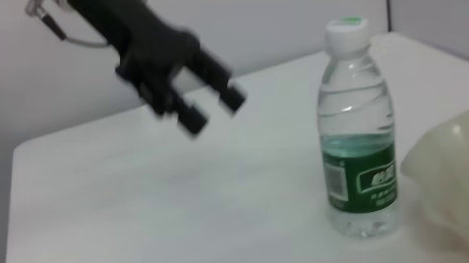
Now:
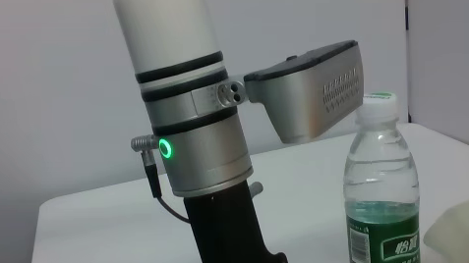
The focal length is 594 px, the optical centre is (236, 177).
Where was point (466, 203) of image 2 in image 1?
[443, 124]
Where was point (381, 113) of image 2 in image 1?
[352, 41]
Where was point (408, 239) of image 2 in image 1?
[384, 170]
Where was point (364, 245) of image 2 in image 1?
[340, 179]
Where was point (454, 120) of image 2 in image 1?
[434, 27]
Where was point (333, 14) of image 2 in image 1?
out of view
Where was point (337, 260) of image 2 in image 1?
[316, 190]
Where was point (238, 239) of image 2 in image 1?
moved
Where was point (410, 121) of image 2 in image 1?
[390, 29]
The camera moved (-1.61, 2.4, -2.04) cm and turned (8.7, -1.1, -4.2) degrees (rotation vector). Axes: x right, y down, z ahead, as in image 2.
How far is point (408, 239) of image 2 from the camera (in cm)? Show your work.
Same point in image 1: (384, 170)
Lens distortion: small
Corrected for the turn = (384, 170) rotated by (-8.7, 1.1, 4.2) degrees = (395, 272)
Parallax in y = 272 - 239 = 33 px
Pixels from centre = 272 - 177 = 95 px
Depth = (focal length · move down - pixels from centre · move ahead) / parallax = (594 · 2.4 - 95 · (-2.04)) / 33 = (1425.6 - (-193.8)) / 33 = 1619.4 / 33 = 49.1 cm
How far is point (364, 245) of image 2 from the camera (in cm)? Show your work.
Same point in image 1: (340, 179)
Lens distortion: small
Corrected for the turn = (340, 179) rotated by (-8.7, 1.1, 4.2) degrees = (349, 278)
Parallax in y = 278 - 245 = 33 px
Pixels from centre = 278 - 177 = 101 px
Depth = (focal length · move down - pixels from centre · move ahead) / parallax = (594 · 2.4 - 101 · (-2.04)) / 33 = (1425.6 - (-206.04)) / 33 = 1631.64 / 33 = 49.4 cm
